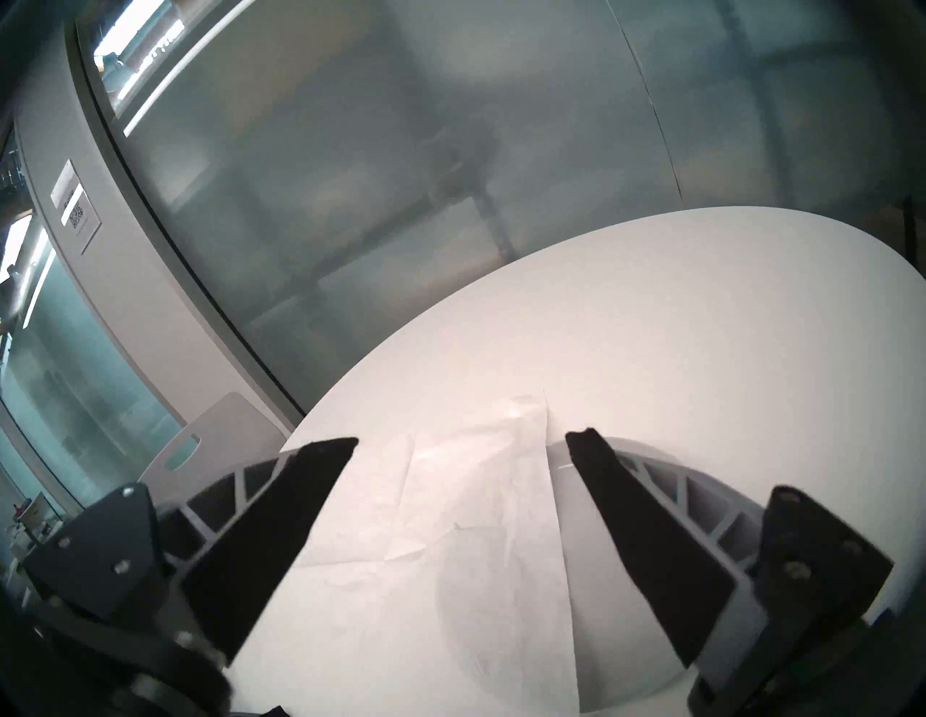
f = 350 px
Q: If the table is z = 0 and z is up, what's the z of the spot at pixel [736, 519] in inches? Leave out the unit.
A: 6.2
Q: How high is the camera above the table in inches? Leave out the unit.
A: 9.0
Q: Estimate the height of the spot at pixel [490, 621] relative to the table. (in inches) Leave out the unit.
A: 0.0
